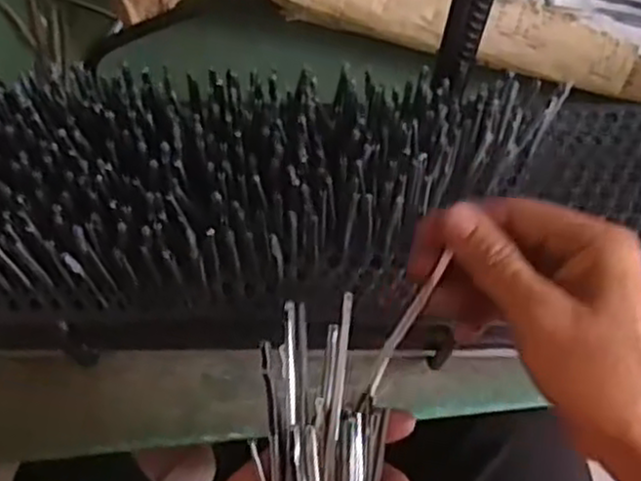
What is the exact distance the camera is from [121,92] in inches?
15.75

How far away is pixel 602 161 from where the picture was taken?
441 millimetres

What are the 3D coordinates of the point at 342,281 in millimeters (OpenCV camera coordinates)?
(13, 23, 407)

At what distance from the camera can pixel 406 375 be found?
1.517ft

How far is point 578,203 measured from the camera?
16.71 inches

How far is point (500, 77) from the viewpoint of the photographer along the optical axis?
1.329 ft

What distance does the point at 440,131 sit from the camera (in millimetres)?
393

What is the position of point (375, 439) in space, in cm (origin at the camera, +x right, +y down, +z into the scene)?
(2.4, 8.7, 32.2)

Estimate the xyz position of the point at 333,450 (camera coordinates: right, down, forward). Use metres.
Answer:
(0.006, 0.090, 0.316)

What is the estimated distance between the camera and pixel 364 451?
1.048 ft

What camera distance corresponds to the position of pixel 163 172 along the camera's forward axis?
378mm

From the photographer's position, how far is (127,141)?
15.17 inches
